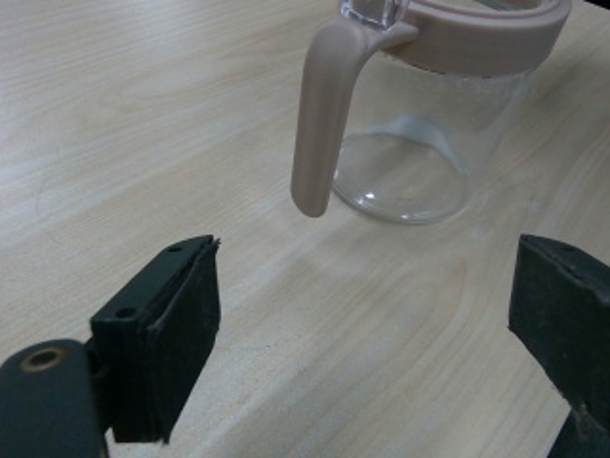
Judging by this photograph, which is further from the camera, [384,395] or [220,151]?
[220,151]

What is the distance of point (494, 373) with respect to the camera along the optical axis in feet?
0.478

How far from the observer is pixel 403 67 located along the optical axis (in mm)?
138

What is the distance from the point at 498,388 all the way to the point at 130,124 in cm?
21.1

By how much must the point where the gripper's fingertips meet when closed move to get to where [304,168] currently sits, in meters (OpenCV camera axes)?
(-0.017, -0.029, 0.033)

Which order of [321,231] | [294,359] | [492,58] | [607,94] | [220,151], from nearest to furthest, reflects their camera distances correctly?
[492,58], [294,359], [321,231], [220,151], [607,94]

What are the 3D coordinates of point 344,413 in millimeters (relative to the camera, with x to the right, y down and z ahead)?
(13, 60, 135)

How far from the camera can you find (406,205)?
182mm

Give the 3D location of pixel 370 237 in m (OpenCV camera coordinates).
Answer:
(0.030, 0.004, 0.183)

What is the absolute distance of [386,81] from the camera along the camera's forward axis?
0.144 meters

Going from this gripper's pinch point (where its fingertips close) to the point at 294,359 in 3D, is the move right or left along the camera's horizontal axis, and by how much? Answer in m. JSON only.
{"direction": "left", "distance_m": 0.021}

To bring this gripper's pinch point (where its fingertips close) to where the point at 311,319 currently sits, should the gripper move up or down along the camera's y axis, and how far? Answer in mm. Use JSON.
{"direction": "down", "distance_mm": 27}

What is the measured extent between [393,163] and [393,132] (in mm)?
14

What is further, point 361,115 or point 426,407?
point 361,115

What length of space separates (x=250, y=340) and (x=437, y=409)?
0.225 feet

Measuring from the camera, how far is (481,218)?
195 millimetres

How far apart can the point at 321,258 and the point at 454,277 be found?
0.187ft

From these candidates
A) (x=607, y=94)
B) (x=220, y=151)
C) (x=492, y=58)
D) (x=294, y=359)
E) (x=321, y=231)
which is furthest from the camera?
(x=607, y=94)

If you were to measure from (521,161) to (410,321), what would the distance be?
12.9 centimetres

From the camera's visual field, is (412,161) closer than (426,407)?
No

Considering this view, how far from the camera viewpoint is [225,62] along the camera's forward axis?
271 mm

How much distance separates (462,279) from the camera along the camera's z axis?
17.1 centimetres

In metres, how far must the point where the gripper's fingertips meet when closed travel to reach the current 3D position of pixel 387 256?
0.067

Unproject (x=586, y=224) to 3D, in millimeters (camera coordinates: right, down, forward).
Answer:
(140, -2, 196)

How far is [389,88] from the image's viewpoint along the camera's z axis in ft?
0.477

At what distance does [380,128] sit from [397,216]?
4.5 cm

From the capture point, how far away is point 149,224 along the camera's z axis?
0.594 feet
